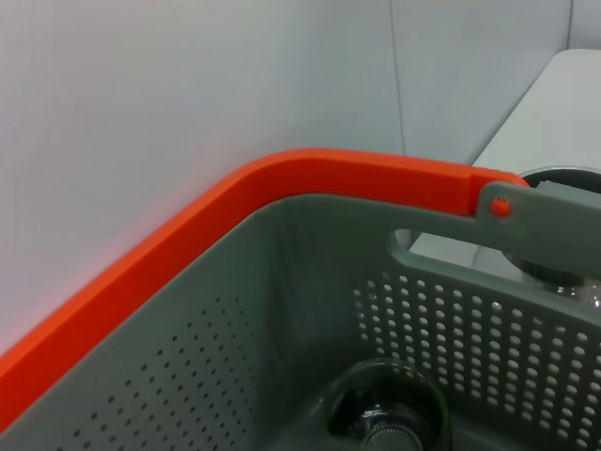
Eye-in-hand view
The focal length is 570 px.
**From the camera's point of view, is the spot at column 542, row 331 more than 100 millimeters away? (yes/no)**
yes

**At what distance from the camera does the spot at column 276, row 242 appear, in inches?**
12.5 inches

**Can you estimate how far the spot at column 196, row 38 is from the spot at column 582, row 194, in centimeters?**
17.9 centimeters

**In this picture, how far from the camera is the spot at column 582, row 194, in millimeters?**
231 millimeters

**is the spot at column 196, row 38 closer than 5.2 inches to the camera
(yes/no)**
no

